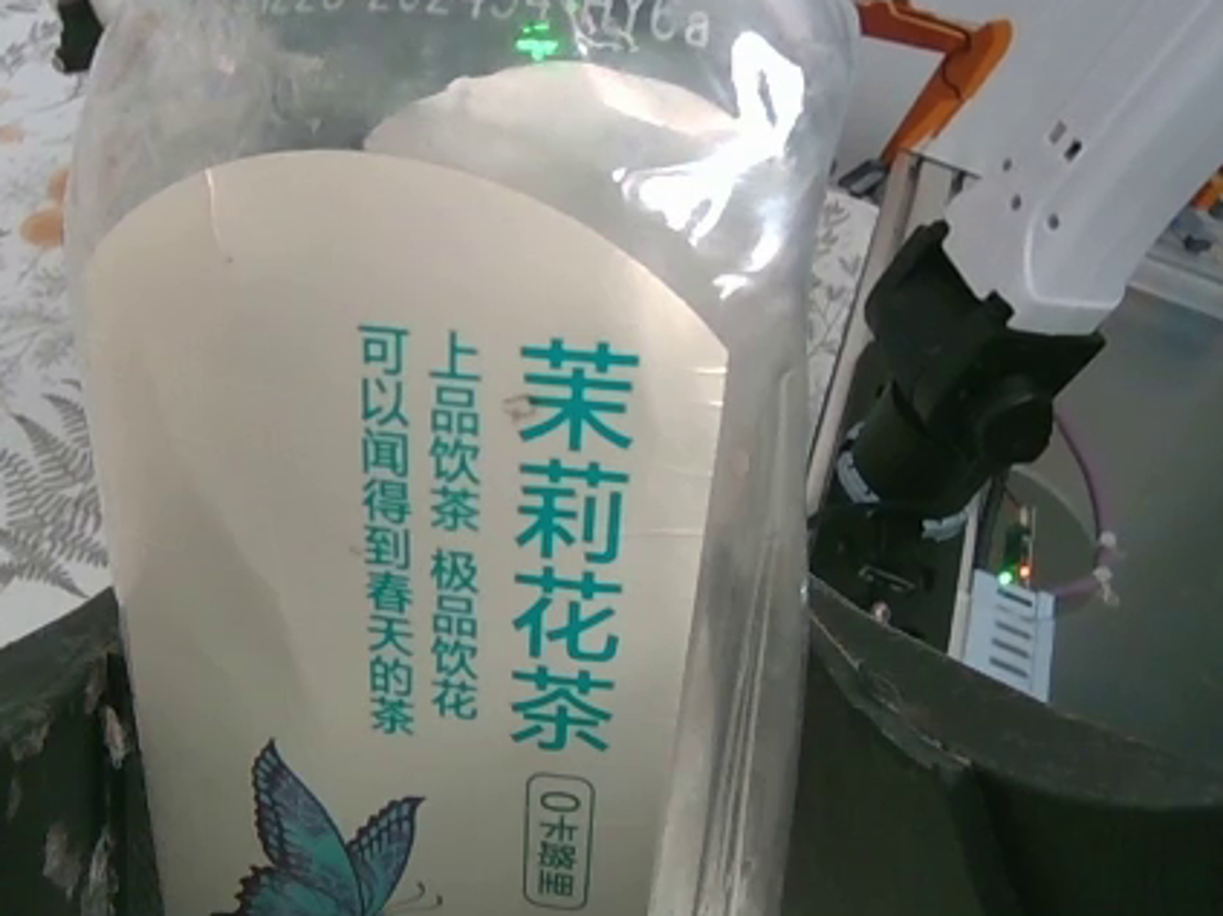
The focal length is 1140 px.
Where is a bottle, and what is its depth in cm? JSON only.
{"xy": [466, 105], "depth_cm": 6.4}
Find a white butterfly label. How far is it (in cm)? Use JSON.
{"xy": [409, 417], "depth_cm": 6.9}
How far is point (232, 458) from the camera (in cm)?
7.3
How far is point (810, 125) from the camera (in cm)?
7.3
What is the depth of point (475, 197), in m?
0.063
